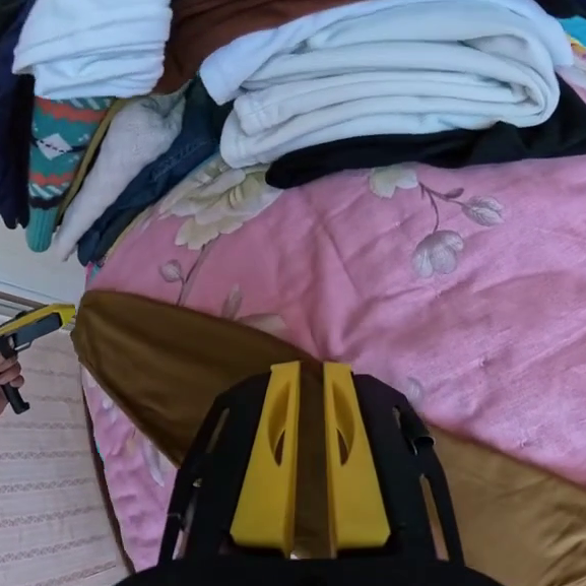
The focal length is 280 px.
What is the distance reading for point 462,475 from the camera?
4.74 inches

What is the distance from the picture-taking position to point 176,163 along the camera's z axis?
336mm

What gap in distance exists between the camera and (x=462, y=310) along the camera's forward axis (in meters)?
0.153

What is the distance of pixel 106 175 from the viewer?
0.322 m

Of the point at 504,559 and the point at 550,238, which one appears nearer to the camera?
the point at 504,559

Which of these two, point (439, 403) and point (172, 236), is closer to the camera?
point (439, 403)

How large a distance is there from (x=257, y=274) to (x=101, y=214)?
30.4 cm

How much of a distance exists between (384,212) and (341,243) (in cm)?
3.8

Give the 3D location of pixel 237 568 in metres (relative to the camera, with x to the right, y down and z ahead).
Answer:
(-0.012, 0.050, 0.036)

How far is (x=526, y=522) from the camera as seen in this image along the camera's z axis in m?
0.092

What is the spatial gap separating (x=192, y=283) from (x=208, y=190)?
0.112m

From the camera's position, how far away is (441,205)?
0.180 m

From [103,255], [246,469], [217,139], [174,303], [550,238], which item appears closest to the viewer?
[246,469]

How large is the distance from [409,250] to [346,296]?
0.172 feet

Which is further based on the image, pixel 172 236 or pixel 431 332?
pixel 172 236

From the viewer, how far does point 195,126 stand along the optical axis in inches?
13.35

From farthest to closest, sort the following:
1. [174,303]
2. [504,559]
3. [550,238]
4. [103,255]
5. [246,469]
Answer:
[103,255] → [174,303] → [550,238] → [504,559] → [246,469]

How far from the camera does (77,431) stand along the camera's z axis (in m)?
1.012

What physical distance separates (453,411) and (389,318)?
0.228 feet

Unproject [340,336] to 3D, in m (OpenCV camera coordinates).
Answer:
(0.031, 0.028, 0.183)

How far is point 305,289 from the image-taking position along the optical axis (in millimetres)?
208

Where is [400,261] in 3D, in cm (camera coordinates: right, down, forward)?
(7.0, -2.3, 18.1)
